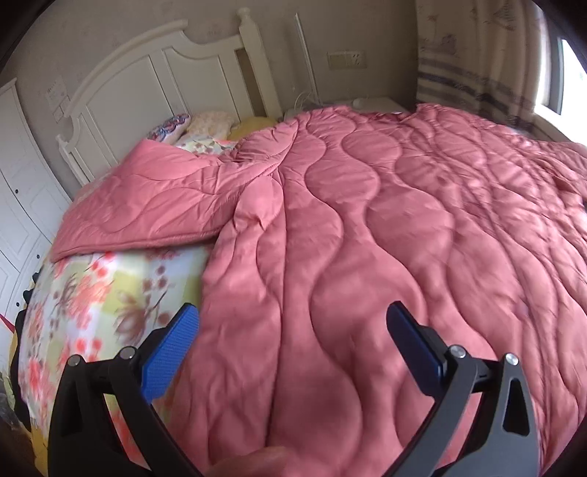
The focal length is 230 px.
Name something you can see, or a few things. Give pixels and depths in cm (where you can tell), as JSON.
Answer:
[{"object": "white headboard", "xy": [154, 73], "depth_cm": 70.7}, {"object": "floral sheet", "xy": [95, 297]}, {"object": "large pink quilted garment", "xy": [367, 228], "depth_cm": 16.3}]

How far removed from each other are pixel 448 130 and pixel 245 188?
0.290 m

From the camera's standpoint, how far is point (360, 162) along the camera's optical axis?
218mm

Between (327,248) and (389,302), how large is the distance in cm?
5.7

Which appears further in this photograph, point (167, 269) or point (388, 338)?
point (167, 269)

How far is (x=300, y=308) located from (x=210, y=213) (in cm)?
12.9

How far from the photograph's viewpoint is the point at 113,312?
17.8 cm

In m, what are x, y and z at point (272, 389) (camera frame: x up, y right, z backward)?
(-0.082, -0.011, -0.106)

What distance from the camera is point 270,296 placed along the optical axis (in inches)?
5.68

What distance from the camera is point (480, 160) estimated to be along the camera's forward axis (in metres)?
0.187

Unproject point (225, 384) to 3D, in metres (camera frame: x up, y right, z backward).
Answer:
(-0.083, -0.039, -0.109)

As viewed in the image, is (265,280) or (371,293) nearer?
(371,293)

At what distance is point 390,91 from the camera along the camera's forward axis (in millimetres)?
842

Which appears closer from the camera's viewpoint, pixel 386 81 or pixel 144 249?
pixel 144 249

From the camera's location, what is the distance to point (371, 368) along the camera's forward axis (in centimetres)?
10.3

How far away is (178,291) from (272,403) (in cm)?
14.0

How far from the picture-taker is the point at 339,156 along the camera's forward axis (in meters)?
0.232

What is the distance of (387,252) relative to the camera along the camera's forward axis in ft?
0.477
